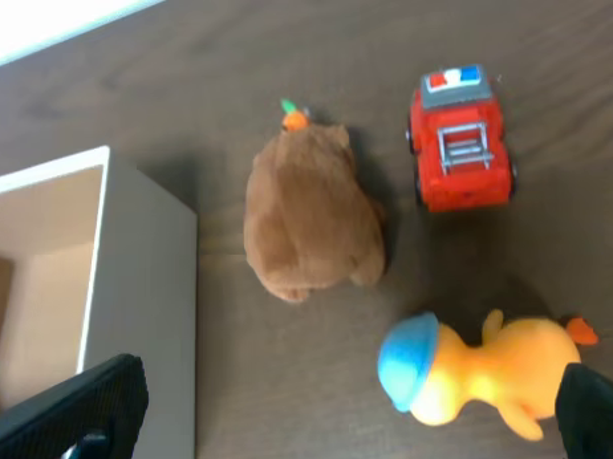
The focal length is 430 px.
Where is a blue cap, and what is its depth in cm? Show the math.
Location: (409, 346)
Opposite edges: (390, 397), (423, 313)
Size in pixels = sqrt((423 - 390)^2 + (397 - 313)^2) = 90 px
Real size: about 4.8 cm
Depth = focal length * real size / size in pixels = 430 * 4.8 / 90 = 22.9 cm
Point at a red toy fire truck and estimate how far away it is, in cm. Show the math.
Location: (465, 171)
Opposite edges: (446, 71), (470, 207)
Size in pixels = sqrt((470 - 446)^2 + (207 - 71)^2) = 138 px
Real size: about 8.3 cm
Depth = focal length * real size / size in pixels = 430 * 8.3 / 138 = 25.9 cm
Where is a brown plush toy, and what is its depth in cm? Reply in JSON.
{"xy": [312, 227], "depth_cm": 23.9}
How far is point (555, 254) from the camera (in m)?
0.270
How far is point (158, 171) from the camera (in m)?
0.380
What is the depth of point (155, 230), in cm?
29.2
